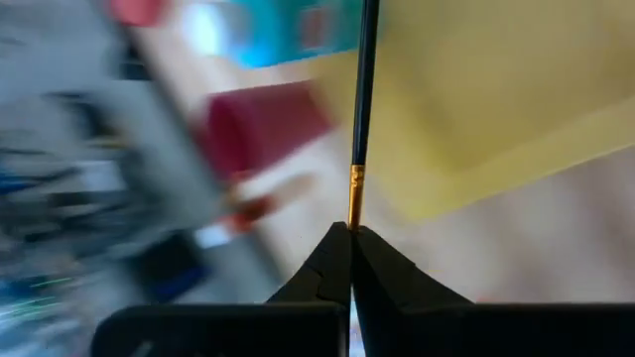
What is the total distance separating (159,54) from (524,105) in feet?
1.655

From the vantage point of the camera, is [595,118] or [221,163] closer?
[595,118]

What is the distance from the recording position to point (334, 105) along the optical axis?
34.0cm

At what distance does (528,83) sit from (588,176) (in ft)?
0.264

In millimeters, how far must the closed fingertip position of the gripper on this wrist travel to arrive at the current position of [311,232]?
342

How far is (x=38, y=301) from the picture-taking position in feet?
7.910

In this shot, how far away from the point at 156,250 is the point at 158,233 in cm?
20.9

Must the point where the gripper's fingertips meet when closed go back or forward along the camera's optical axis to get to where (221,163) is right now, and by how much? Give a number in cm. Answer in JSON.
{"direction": "forward", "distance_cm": 17.7}

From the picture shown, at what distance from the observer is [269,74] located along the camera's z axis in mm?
382

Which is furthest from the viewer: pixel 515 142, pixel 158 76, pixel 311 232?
pixel 158 76

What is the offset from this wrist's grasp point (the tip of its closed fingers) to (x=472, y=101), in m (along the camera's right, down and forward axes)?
(0.114, -0.084, 0.150)

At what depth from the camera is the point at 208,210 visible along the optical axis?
7.768ft

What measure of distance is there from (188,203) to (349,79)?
7.935 feet

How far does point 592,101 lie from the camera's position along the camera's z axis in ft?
0.704

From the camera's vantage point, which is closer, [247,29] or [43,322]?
[247,29]

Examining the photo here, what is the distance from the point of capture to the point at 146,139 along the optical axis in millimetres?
2490

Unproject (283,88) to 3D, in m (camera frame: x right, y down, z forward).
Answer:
(-0.033, -0.083, 0.286)

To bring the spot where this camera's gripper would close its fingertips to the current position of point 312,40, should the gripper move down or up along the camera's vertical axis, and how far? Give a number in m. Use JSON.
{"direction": "up", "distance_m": 0.114}

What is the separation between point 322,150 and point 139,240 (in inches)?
118.17

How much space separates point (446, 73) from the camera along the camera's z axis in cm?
26.4

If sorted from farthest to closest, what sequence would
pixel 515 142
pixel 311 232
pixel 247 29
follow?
pixel 311 232 > pixel 515 142 > pixel 247 29

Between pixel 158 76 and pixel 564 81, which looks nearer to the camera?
pixel 564 81

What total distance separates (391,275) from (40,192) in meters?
3.472

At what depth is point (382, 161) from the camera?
0.334m

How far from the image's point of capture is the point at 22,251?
2.462m

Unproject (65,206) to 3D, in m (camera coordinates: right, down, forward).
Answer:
(-2.152, 0.215, 2.690)

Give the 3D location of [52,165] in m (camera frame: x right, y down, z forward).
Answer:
(-2.314, -0.141, 2.742)
